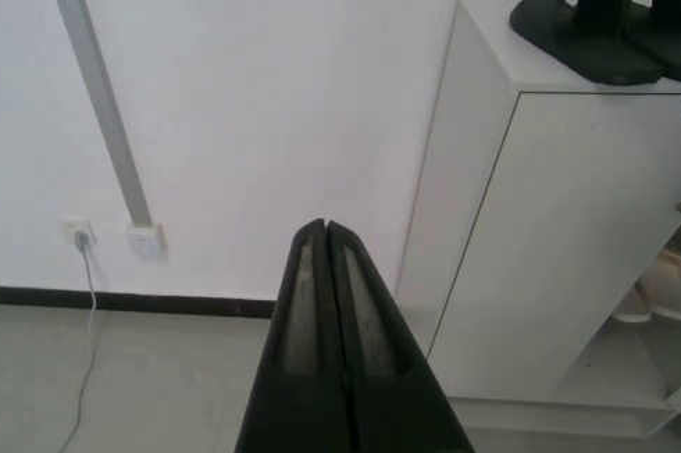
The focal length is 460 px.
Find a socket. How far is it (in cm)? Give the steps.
Pixel: (146, 242)
Edges: (128, 241), (164, 241)
Apparent span = 164 − 128 = 36 px
Actual span ≈ 7.1 cm
Depth = focal length × actual span / apparent span = 460 × 7.1 / 36 = 90.7 cm
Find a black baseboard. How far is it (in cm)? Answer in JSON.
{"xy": [204, 306], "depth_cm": 104.3}
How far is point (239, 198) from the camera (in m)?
0.84
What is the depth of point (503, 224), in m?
0.51
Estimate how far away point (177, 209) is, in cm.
86.3
